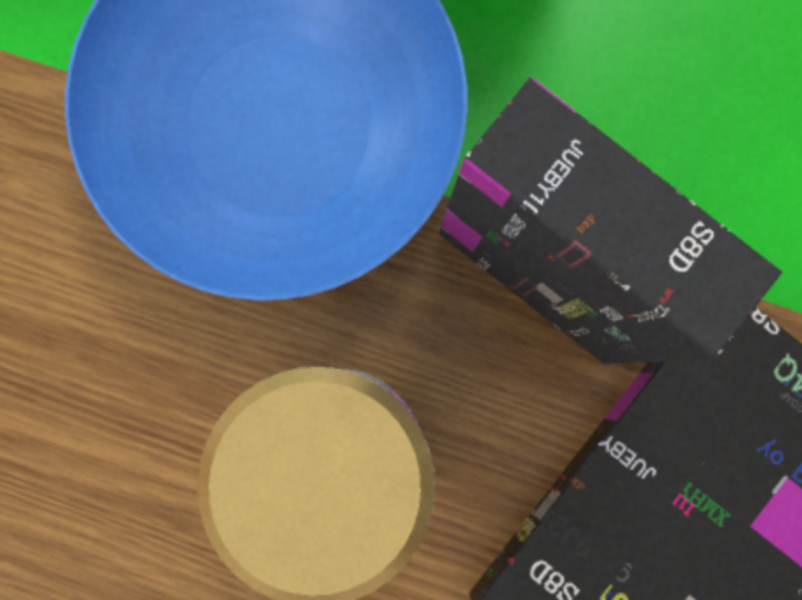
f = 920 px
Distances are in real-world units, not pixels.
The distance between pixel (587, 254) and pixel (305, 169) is 162 millimeters.
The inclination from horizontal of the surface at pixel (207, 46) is 30 deg.
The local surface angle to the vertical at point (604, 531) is 90 deg.
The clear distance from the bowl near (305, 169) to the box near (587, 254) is 5 millimeters.
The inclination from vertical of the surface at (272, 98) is 90 deg.
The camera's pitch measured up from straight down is 5 deg.
